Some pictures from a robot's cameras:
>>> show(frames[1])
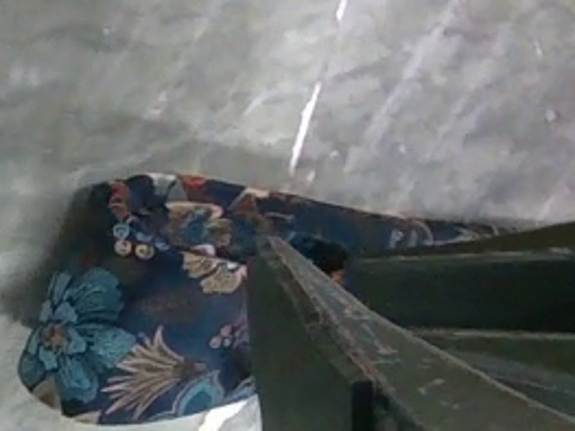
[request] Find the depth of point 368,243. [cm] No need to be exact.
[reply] 25 cm
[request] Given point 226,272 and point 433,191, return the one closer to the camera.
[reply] point 226,272
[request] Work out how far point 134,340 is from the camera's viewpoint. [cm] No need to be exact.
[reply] 19 cm
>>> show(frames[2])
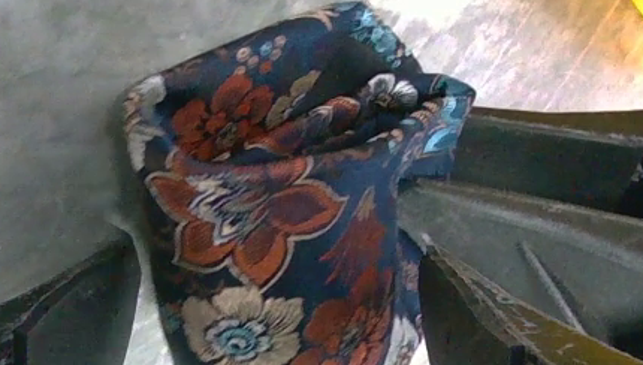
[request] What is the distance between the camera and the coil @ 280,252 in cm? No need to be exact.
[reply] 12 cm
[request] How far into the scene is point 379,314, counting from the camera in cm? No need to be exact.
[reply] 14 cm
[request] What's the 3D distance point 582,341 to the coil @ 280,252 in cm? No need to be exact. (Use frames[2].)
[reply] 5 cm
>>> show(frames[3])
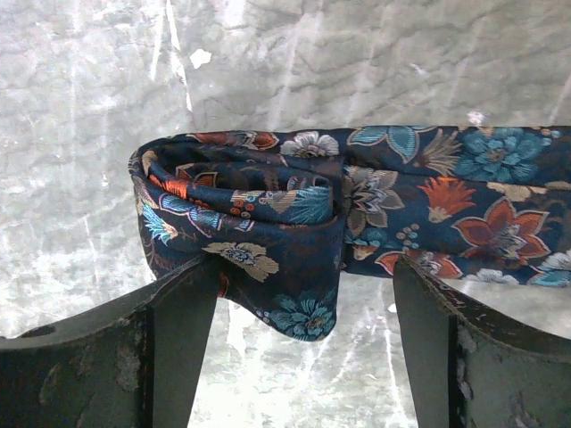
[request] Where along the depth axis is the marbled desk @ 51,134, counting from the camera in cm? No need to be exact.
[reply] 19 cm
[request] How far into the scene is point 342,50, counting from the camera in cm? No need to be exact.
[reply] 15 cm
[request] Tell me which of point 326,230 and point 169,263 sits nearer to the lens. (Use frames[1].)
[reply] point 169,263
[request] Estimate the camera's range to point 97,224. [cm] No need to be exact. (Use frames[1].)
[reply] 20 cm
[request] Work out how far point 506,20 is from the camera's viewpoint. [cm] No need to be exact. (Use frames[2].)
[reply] 23 cm
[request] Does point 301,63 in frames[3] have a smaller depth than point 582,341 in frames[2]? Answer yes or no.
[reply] no
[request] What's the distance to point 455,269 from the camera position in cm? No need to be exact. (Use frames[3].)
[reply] 16 cm
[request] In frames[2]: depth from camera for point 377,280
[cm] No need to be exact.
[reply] 14 cm
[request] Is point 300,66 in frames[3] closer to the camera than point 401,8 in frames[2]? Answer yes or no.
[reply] yes
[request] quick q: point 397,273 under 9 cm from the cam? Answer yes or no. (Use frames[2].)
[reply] no
